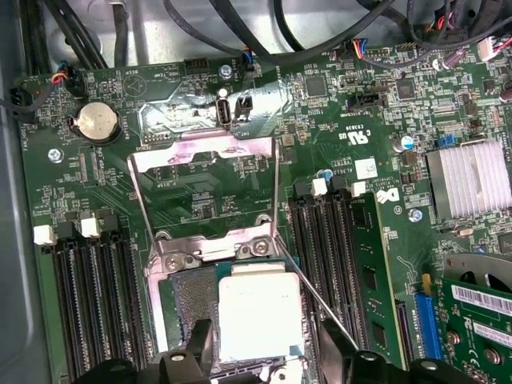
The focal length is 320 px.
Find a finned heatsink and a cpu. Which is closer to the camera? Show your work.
Finned heatsink: pixel (468, 184), depth ≈ 18.7 cm
Cpu: pixel (260, 313), depth ≈ 16.6 cm
Depths: 16.6 < 18.7
Closer to the camera: cpu
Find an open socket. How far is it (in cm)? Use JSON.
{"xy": [193, 300], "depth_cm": 16.7}
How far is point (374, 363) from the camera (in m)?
0.096
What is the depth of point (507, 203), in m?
0.193
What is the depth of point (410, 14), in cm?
19.2
